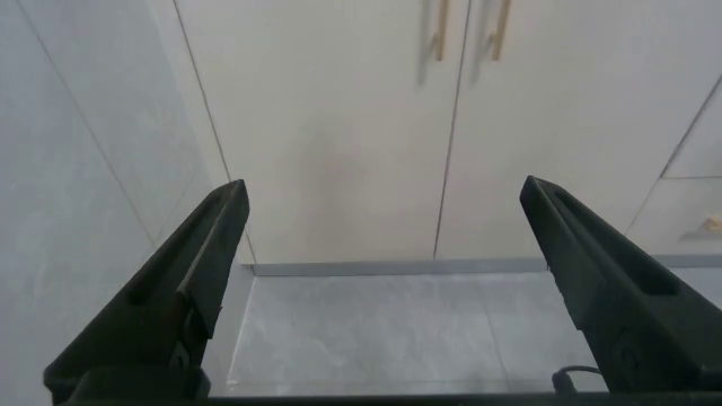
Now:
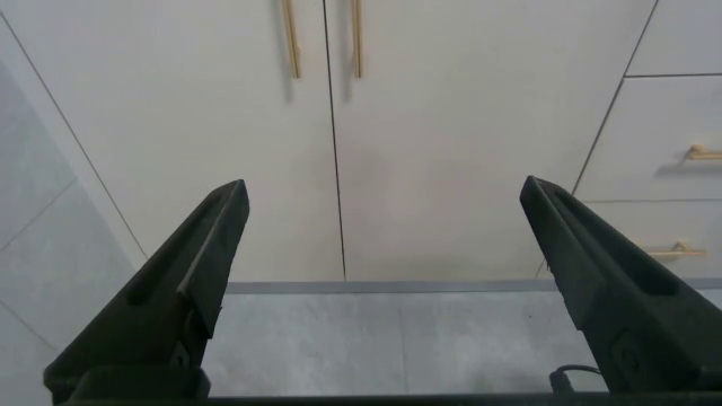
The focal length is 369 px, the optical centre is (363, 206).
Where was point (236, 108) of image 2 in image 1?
[372, 90]
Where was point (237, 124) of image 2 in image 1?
[370, 105]
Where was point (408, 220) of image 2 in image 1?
[506, 198]
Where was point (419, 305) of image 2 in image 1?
[495, 283]
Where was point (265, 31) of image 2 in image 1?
[417, 17]
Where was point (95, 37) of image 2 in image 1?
[257, 23]
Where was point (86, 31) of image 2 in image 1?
[251, 17]
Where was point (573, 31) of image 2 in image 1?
[690, 16]
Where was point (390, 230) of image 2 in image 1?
[487, 208]
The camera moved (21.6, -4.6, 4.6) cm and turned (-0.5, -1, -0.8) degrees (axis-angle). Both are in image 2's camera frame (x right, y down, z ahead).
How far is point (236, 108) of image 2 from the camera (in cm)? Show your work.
Match in image 1: (372, 90)
Lens distortion: small
Corrected for the turn = (372, 90) rotated by (0.5, 1, 0.8) degrees = (380, 87)
Parallax in x = 380 - 236 = 144 px
Pixels from centre = 380 - 363 = 17 px
Depth = (focal length × move right - pixels from centre × move ahead) / parallax = (369 × 21.6 - 17 × 4.6) / 144 = (7970.4 - 78.2) / 144 = 7892.2 / 144 = 54.8 cm
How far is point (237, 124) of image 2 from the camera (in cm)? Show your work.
Match in image 1: (370, 105)
Lens distortion: small
Corrected for the turn = (370, 105) rotated by (0.5, 1, 0.8) degrees = (378, 102)
Parallax in x = 378 - 237 = 141 px
Pixels from centre = 378 - 363 = 15 px
Depth = (focal length × move right - pixels from centre × move ahead) / parallax = (369 × 21.6 - 15 × 4.6) / 141 = (7970.4 - 69) / 141 = 7901.4 / 141 = 56.0 cm
